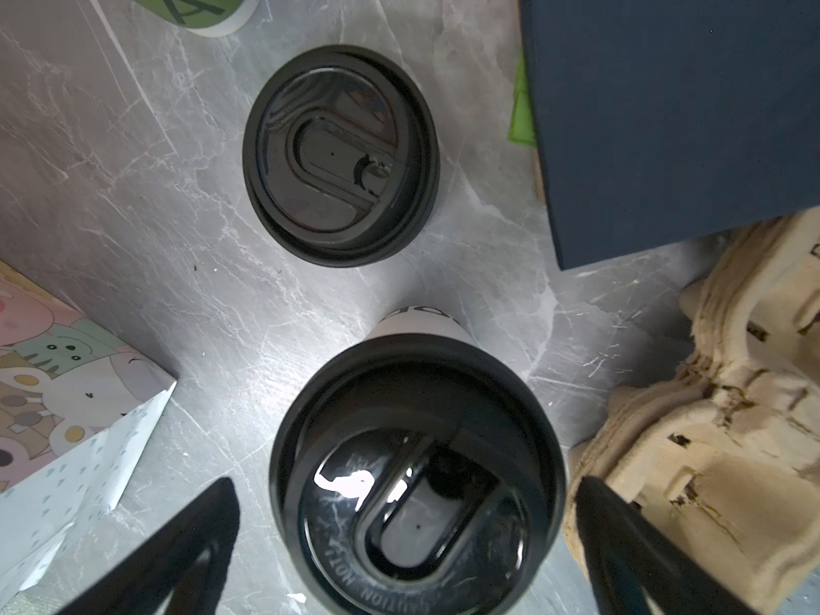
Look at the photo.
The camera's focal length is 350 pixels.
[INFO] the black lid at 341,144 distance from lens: 13.9 centimetres
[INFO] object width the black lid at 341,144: 8.2 centimetres
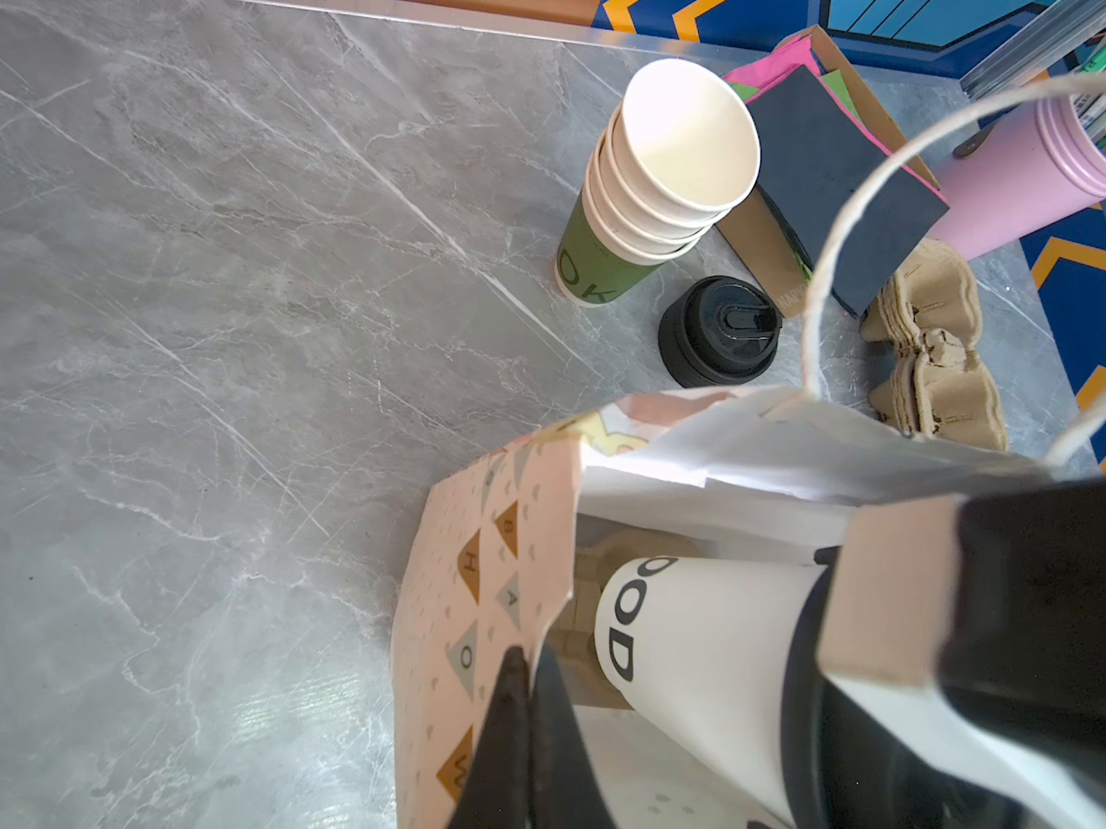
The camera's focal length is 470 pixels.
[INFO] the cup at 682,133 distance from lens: 27.3 centimetres
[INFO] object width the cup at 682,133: 8.8 centimetres
